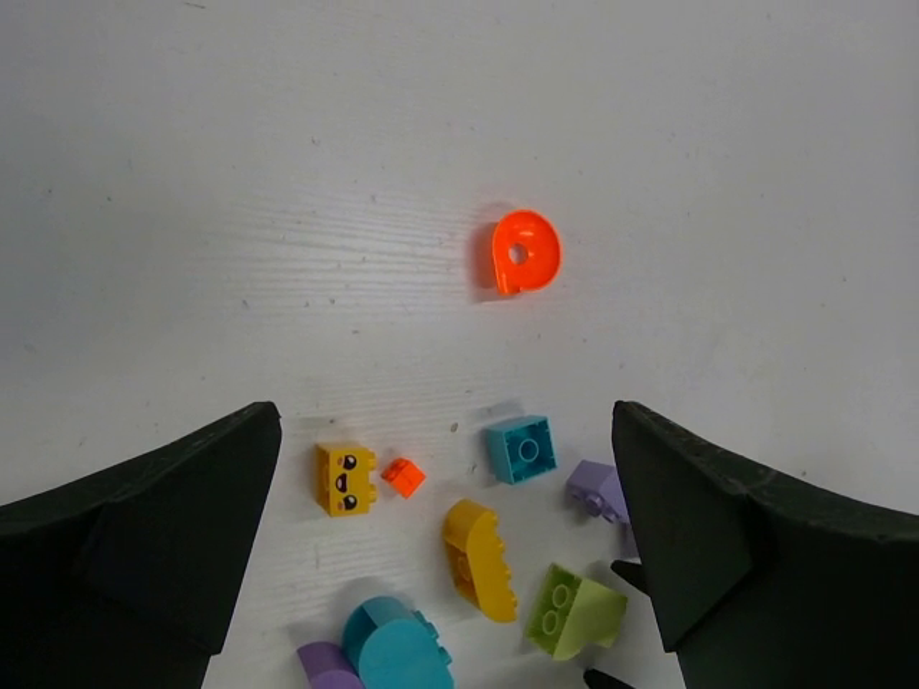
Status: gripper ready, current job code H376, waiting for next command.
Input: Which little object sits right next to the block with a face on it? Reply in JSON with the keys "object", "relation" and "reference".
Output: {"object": "small orange cube", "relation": "next to", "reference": "yellow block with a face"}
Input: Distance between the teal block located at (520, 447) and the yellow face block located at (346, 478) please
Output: About 10.8 cm
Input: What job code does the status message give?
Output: The current job code is H376.
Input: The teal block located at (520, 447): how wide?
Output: About 3.8 cm
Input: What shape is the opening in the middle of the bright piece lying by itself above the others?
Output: Round
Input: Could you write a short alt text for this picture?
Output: Colorful toy blocks and a bright orange ring-like piece lie on a pale surface between two black gripper fingers.
